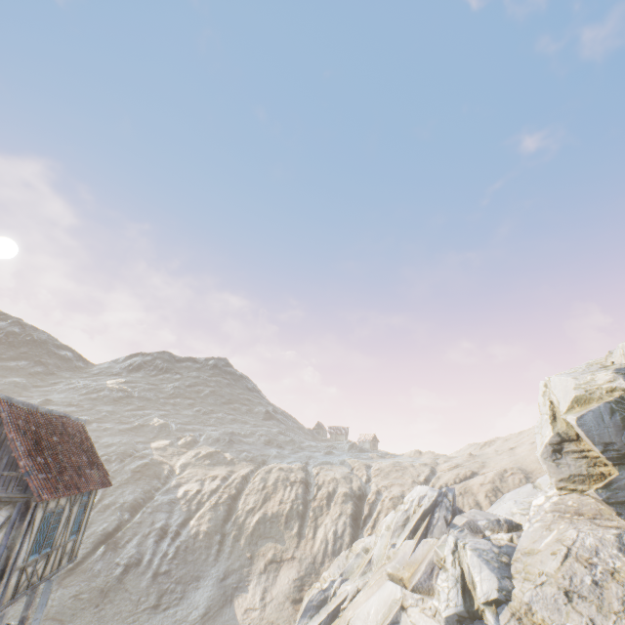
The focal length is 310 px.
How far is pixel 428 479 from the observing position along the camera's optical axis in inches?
1869

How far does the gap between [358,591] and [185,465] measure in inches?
1380

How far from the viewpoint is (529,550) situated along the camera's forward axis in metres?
19.6

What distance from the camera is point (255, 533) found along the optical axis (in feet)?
116

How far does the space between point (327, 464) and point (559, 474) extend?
132ft

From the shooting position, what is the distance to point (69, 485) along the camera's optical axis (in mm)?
12008

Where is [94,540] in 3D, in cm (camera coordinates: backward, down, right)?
(-3109, 2269, -2172)

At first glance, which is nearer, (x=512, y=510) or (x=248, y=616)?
(x=248, y=616)

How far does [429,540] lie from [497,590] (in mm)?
7586

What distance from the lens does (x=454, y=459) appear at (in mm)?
57719

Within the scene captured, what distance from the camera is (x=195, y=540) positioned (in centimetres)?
3300

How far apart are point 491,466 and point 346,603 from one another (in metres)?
33.4

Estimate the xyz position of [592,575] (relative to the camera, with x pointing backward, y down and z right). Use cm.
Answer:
(-1623, 1367, 1453)

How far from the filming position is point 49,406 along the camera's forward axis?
2520 inches

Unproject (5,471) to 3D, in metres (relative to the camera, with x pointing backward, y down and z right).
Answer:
(-10.21, 5.19, -10.04)

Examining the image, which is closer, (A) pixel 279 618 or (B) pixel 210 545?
(A) pixel 279 618

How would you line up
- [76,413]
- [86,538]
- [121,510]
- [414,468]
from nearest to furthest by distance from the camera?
1. [86,538]
2. [121,510]
3. [414,468]
4. [76,413]

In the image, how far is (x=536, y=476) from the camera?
1580 inches

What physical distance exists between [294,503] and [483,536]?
80.7ft

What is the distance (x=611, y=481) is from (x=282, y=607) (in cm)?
2636

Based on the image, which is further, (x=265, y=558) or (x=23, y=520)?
(x=265, y=558)

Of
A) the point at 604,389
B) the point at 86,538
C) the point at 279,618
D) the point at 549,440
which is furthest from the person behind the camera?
the point at 86,538

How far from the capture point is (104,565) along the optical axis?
2848 cm
